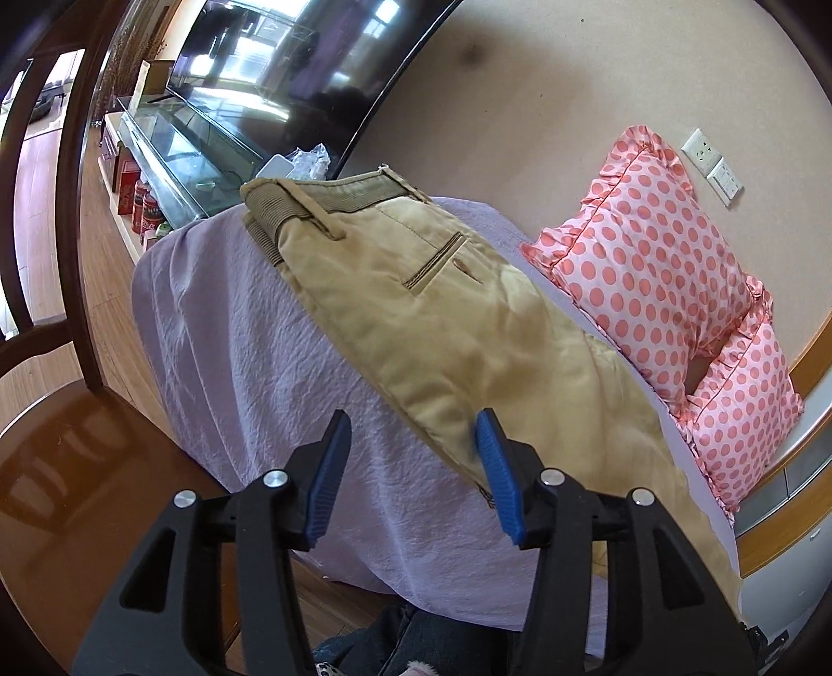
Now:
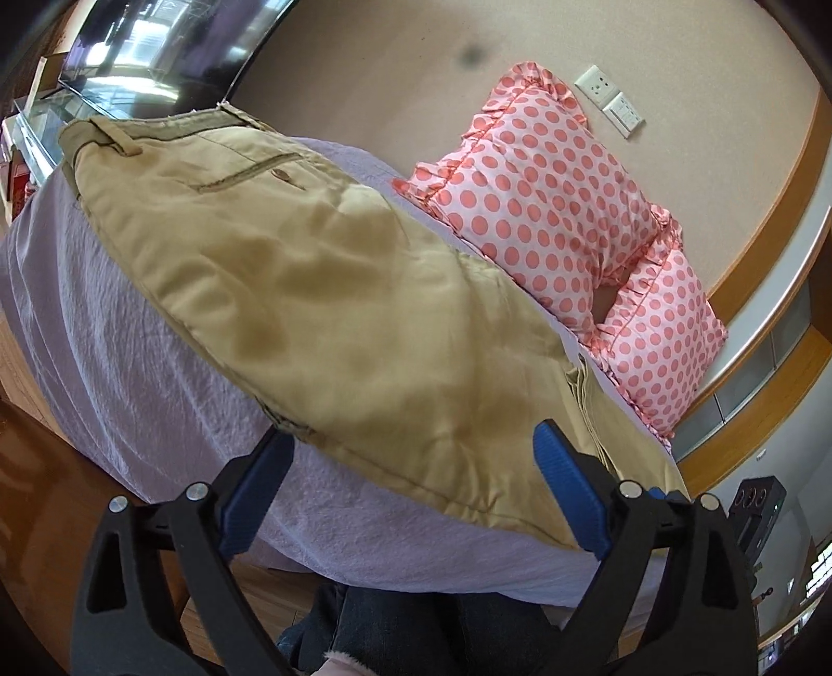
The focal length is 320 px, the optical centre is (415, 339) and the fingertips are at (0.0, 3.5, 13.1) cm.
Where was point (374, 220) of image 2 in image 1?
[532, 314]
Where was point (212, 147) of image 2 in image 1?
[395, 226]
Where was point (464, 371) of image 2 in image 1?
[598, 460]
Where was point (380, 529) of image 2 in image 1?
[498, 568]
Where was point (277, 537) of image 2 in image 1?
[383, 562]
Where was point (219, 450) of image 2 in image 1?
[383, 495]
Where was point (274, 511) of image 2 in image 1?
[404, 544]
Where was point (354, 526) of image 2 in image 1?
[478, 564]
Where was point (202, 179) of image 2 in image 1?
[404, 272]
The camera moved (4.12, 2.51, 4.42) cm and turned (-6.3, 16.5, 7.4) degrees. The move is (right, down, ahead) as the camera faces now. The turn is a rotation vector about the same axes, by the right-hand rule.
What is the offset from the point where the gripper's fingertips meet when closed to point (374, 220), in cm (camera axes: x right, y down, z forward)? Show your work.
Same point in image 1: (532, 314)
Lens distortion: too large to triangulate
Depth ≈ 19.2 cm
Right of the camera ≈ -2.6 cm
Down from the camera ≈ -7.5 cm
From the fingertips = (right, down, depth) - fingertips = (-2.6, -7.5, 19.2) - (0.0, 3.5, 13.1) = (-2.6, -11.0, 6.1) cm
Between the fingers? no
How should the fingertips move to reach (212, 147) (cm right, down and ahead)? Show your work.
Same point in image 1: (395, 226)
Lens distortion: too large to triangulate
Depth ≈ 13.5 cm
Right of the camera ≈ -12.0 cm
Down from the camera ≈ -11.4 cm
From the fingertips = (right, down, depth) - fingertips = (-12.0, -11.4, 13.5) - (0.0, 3.5, 13.1) = (-12.0, -14.9, 0.4) cm
Between the fingers? no
